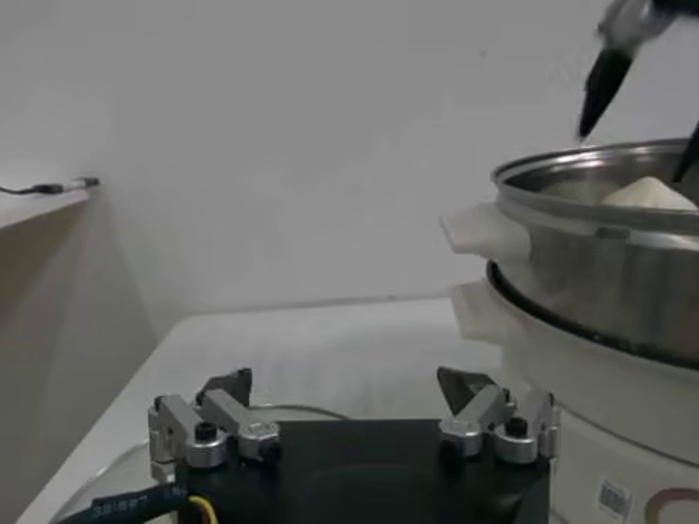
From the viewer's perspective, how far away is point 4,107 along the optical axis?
0.656 m

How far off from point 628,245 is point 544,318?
6.6 cm

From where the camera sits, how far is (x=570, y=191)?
42.2 cm

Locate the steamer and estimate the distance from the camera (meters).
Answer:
(659,279), 0.227 meters

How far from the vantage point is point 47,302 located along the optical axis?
2.433 feet

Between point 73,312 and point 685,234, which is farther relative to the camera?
point 73,312

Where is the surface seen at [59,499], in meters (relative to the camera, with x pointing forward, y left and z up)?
(0.376, 0.247, -0.201)

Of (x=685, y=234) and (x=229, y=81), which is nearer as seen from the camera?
(x=685, y=234)

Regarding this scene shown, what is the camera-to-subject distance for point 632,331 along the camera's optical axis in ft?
0.788

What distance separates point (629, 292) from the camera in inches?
9.35

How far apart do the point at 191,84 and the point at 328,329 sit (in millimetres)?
387

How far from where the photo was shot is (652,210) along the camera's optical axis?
0.741ft

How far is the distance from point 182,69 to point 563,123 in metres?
0.518

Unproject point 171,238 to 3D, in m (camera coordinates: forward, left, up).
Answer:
(0.704, 0.273, 0.036)

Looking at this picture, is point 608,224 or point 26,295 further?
point 26,295

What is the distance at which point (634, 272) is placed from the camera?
0.234 metres

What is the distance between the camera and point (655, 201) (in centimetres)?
37.2

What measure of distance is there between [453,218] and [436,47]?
1.215 feet
